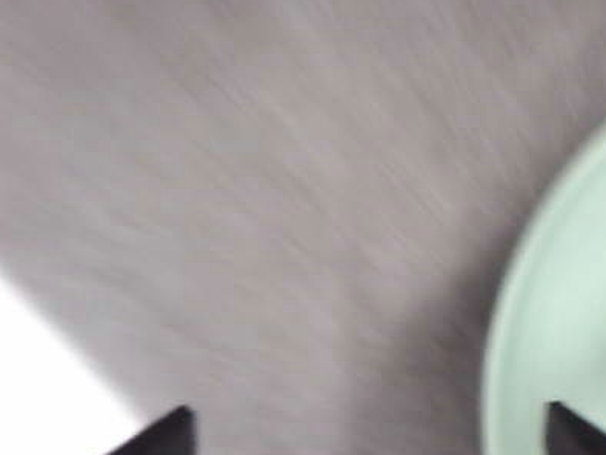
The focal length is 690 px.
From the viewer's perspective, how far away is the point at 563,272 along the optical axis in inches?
7.22

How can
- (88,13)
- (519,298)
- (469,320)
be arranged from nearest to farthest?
(519,298), (469,320), (88,13)

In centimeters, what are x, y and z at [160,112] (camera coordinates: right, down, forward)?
(-4.3, -3.5, 22.0)

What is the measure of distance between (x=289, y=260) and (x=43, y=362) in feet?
0.276

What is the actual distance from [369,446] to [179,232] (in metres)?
0.088

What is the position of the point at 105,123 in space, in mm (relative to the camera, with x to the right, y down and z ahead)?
(-60, -32, 223)

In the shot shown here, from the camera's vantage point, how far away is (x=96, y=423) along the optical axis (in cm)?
22.2

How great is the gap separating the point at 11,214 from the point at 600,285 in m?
0.179

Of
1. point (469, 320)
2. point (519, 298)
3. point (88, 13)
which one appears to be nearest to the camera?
point (519, 298)

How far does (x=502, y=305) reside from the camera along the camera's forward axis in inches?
6.95

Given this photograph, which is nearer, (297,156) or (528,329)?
(528,329)

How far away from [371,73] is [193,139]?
0.058 m

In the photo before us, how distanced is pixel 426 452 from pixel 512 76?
0.115 meters

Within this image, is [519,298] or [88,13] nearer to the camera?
[519,298]

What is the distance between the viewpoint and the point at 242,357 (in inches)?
8.44

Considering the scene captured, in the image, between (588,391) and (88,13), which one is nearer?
(588,391)

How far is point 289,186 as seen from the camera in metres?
0.213

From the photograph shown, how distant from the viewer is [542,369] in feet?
0.611

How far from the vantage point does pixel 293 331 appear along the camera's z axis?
21.2 cm

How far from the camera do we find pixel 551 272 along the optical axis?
182mm

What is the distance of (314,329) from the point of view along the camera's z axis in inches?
8.28

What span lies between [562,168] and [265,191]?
0.291 ft

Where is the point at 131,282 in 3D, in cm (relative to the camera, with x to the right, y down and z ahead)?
(-5.3, 1.7, 22.1)
